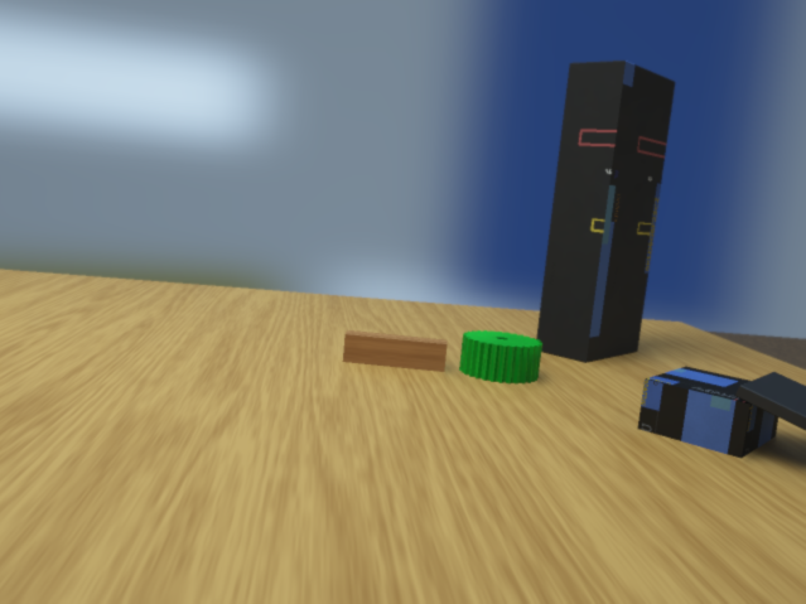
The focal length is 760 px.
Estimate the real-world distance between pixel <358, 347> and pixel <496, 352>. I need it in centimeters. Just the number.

8.3

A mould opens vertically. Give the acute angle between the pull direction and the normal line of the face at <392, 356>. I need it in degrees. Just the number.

90

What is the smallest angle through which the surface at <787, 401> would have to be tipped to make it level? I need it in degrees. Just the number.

13

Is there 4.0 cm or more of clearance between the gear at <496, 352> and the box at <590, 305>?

Yes.

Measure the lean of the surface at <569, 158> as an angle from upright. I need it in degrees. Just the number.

0

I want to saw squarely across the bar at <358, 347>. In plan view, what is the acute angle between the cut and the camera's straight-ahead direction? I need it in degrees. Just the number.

2

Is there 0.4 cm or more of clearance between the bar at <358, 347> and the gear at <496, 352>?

Yes.

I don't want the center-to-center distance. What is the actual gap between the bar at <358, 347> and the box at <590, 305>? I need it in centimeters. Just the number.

10.6

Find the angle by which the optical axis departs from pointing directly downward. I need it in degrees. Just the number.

82

